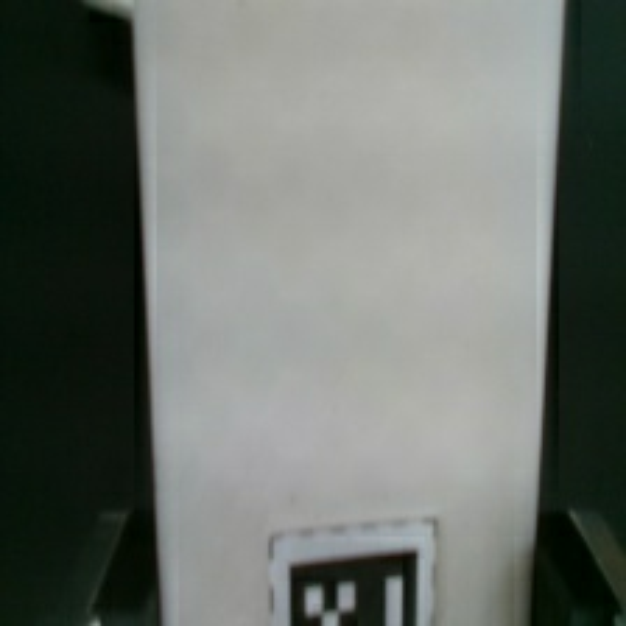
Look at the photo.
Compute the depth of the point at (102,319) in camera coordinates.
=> around 0.217 meters
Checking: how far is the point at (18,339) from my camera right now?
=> around 0.212 meters
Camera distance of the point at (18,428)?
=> around 0.217 meters
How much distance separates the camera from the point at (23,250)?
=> around 0.208 meters
